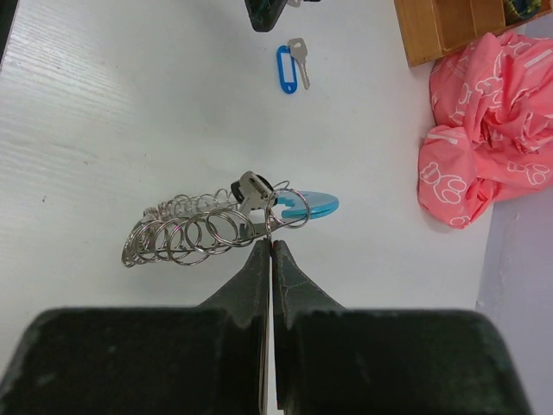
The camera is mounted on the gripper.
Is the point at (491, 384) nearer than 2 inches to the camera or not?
Yes
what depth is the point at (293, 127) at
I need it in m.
0.360 meters
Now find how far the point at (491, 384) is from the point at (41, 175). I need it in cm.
29.1 centimeters
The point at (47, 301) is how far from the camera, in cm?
25.2 centimeters
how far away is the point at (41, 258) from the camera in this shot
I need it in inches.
9.8 inches
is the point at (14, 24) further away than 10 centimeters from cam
Yes
